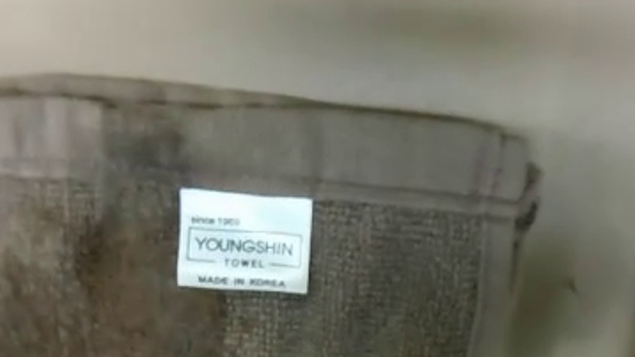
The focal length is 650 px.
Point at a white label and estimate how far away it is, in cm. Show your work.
Location: (240, 240)
Edge pixels: (179, 237), (310, 246)
Size in the image = √((310 − 179)² + (246 − 237)²) = 131 px
Actual size ≈ 3.1 cm
Depth = focal length × actual size / size in the image = 650 × 3.1 / 131 = 15.4 cm
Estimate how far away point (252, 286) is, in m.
0.151
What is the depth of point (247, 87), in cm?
15.2
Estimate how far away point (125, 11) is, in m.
0.152
